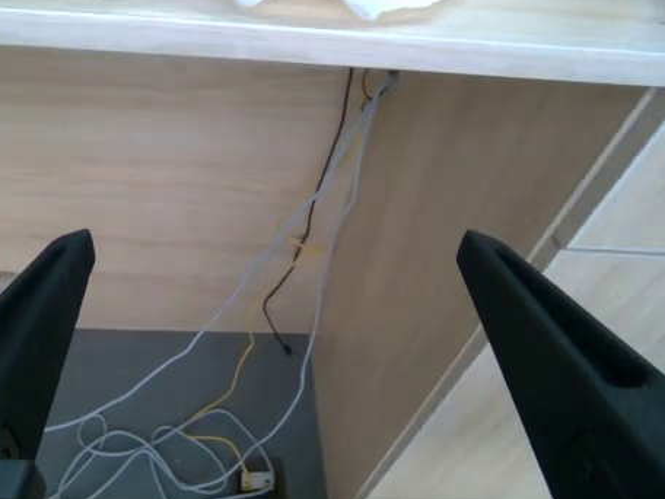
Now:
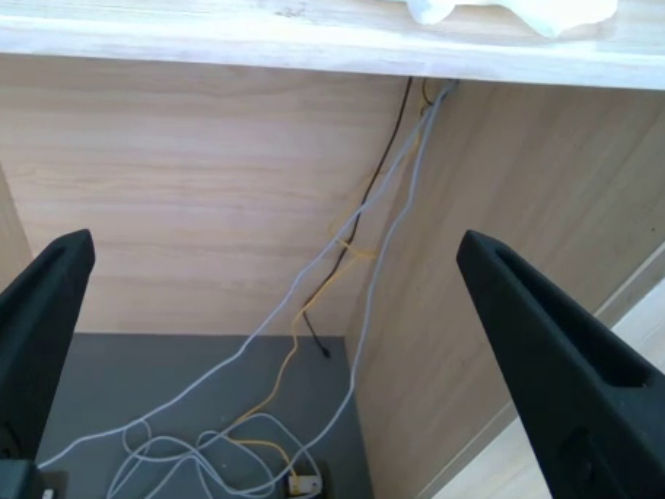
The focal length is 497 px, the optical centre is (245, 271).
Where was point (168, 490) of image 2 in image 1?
[119, 485]
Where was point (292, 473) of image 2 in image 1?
[243, 469]
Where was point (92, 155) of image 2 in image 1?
[40, 148]
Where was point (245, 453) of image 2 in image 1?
[200, 448]
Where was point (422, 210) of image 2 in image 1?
[366, 206]
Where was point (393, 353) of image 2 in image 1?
[342, 350]
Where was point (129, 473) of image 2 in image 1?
[81, 467]
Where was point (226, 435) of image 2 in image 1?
[182, 430]
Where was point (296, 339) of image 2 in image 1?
[252, 336]
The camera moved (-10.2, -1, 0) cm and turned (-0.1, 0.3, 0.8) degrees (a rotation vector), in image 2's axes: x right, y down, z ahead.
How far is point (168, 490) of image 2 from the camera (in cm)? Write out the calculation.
Same point in image 1: (119, 485)
Lens distortion: small
With the camera's turn undone = (119, 485) rotated by (0.1, -0.3, -0.8) degrees = (119, 486)
Shift in x = 119 - 168 = -49 px
Pixels from centre = 119 - 245 = -126 px
Depth = (focal length * move right - pixels from centre * move ahead) / shift = (497 * (-10.2) - (-126) * 0) / (-49) = (-5069.4 - 0) / (-49) = -5069.4 / (-49) = 103.5 cm
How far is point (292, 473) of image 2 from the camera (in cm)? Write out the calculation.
Same point in image 1: (243, 469)
Lens distortion: small
With the camera's turn undone = (243, 469) rotated by (0.1, -0.3, -0.8) degrees = (243, 468)
Shift in x = 243 - 292 = -49 px
Pixels from centre = 243 - 245 = -2 px
Depth = (focal length * move right - pixels from centre * move ahead) / shift = (497 * (-10.2) - (-2) * 0) / (-49) = (-5069.4 - 0) / (-49) = -5069.4 / (-49) = 103.5 cm
